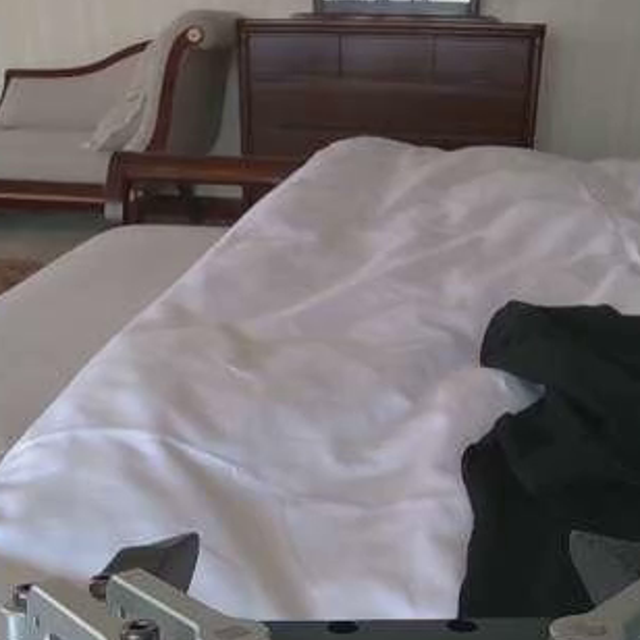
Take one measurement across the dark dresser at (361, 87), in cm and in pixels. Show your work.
Real span ≈ 112.7 cm
Edge pixels: (242, 87), (537, 87)
Apparent span = 537 - 242 = 295 px
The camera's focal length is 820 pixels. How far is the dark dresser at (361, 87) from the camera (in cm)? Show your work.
Depth = focal length * real span / apparent span = 820 * 112.7 / 295 = 313.3 cm
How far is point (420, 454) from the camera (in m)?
0.504
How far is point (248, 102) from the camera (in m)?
3.198
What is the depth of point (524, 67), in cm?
304.0
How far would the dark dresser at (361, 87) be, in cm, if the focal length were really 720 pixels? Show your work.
Depth = focal length * real span / apparent span = 720 * 112.7 / 295 = 275.1 cm
